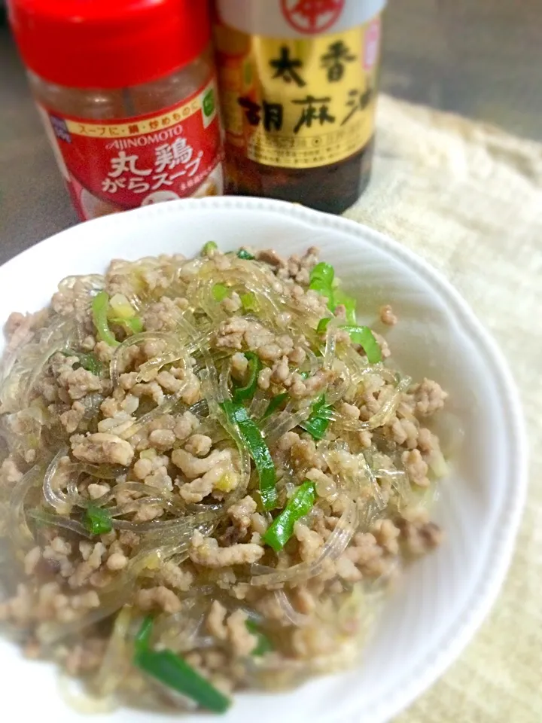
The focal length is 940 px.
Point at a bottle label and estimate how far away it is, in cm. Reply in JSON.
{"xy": [139, 156], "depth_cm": 31.5}
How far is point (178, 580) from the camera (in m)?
0.267
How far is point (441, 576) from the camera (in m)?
0.261
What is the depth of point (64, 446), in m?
0.283
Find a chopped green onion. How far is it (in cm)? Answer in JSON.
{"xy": [255, 451], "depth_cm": 27.6}
